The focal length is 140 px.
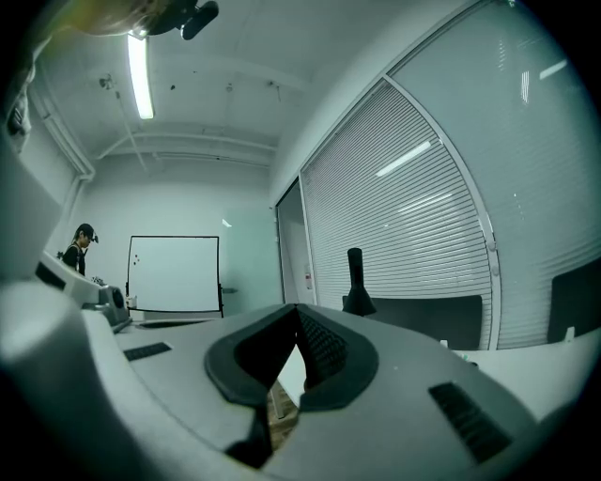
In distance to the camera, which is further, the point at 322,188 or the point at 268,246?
the point at 268,246

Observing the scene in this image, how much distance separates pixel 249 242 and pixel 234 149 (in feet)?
5.661

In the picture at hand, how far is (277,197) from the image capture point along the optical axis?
2165 millimetres

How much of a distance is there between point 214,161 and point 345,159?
2473 millimetres

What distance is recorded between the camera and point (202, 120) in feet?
5.304

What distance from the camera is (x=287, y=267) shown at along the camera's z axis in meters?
2.266

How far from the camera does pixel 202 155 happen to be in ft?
6.843

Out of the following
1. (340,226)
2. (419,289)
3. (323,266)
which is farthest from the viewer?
(323,266)

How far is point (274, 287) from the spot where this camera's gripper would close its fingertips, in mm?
2077

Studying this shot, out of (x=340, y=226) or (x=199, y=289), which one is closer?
(x=340, y=226)

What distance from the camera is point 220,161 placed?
2293 mm

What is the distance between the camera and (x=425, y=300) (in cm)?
50.4

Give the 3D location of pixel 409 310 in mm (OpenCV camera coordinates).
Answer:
(542, 362, 558)

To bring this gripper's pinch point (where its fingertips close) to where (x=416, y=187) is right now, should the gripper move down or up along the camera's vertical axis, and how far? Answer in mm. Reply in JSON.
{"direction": "up", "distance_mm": 307}

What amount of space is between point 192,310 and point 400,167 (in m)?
2.219

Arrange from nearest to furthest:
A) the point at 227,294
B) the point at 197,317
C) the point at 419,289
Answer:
the point at 419,289
the point at 197,317
the point at 227,294

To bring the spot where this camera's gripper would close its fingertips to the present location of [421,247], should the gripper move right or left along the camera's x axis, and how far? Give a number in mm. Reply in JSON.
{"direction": "right", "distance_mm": 586}

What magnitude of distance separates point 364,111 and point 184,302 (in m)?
2.484

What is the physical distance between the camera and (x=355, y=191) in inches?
36.51

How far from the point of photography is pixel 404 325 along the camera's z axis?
565 mm

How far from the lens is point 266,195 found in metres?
2.442

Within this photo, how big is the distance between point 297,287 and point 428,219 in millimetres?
2156

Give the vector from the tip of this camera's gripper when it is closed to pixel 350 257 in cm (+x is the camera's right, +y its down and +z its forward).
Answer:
(16.0, 0.9, 31.3)

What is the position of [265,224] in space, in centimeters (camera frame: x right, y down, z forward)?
(-57.9, -20.7, 226.0)

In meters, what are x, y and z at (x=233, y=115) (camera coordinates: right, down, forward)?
(-1.066, -1.938, 1.698)

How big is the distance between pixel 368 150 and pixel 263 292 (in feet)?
6.719

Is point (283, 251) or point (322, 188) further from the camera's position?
point (283, 251)
